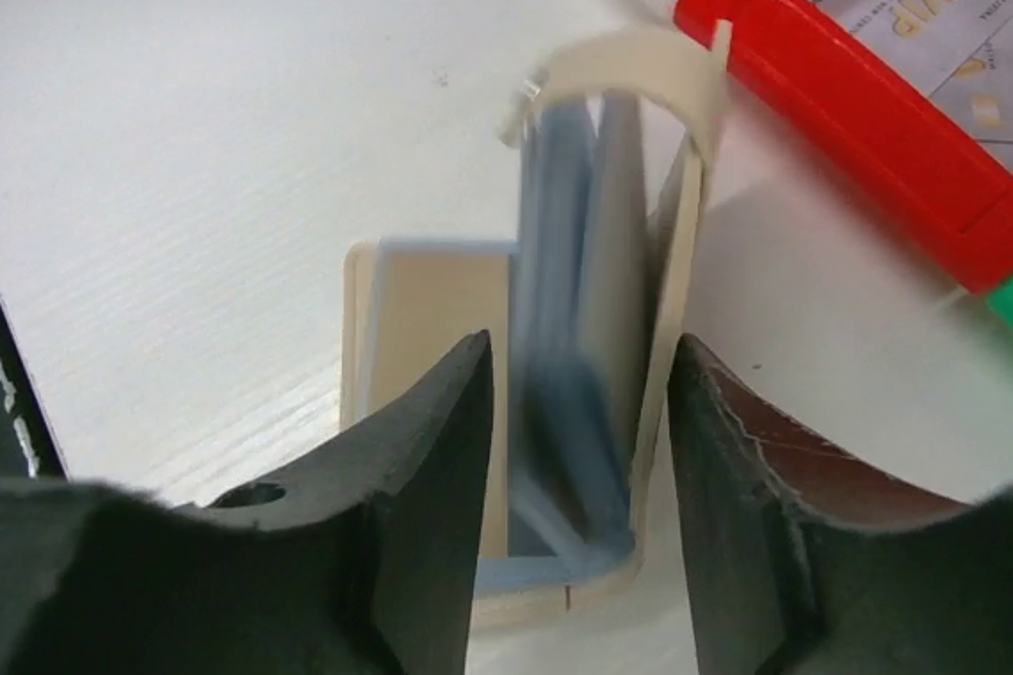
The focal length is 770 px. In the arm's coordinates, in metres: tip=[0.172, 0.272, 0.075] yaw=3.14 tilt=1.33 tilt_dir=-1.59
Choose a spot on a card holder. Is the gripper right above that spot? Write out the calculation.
Card holder: pixel (545, 285)
Where the gripper would land: (579, 347)
Gap right in the picture: about -0.007 m
Gap up in the picture: about 0.009 m
Picture right, in the arm's axes = (cos(yaw), sin(yaw)) = (cos(3.14), sin(3.14)) = (-1.000, 0.002)
Picture up, in the arm's axes = (-sin(yaw), cos(yaw)) = (-0.002, -1.000)
Move = gap right * picture right + gap up * picture up = -0.007 * (-1.000, 0.002) + 0.009 * (-0.002, -1.000) = (0.007, -0.009) m
Goal = tip + move = (0.172, 0.272) + (0.007, -0.009) = (0.179, 0.263) m
Length of the move = sqrt(0.007^2 + (-0.009)^2) = 0.011 m
Lined up (within 0.02 m)? 0.011 < 0.02, so yes
